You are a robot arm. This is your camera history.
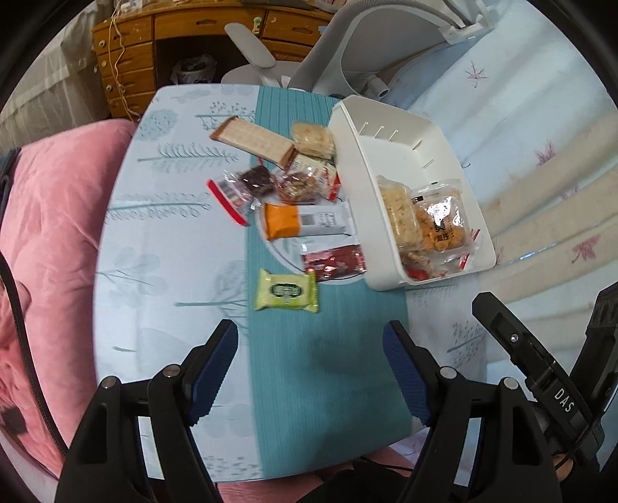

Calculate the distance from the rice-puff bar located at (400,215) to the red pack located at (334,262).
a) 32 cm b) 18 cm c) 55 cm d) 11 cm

d

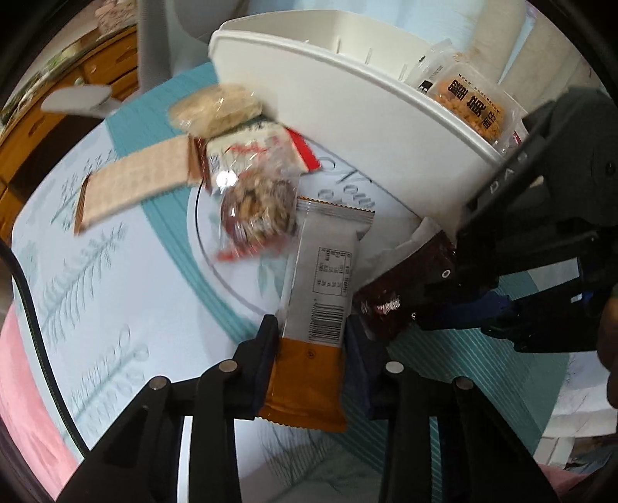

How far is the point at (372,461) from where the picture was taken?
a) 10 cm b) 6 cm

a

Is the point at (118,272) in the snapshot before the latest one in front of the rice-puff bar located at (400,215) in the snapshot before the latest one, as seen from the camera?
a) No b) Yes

b

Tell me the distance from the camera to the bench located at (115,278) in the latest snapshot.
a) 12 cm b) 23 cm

a

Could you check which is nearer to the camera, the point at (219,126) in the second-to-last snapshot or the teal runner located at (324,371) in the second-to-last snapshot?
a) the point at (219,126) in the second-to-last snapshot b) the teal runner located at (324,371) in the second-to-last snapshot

b

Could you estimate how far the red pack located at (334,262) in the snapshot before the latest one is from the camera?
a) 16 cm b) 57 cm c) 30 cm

c

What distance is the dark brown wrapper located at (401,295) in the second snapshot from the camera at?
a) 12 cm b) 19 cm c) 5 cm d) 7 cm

a

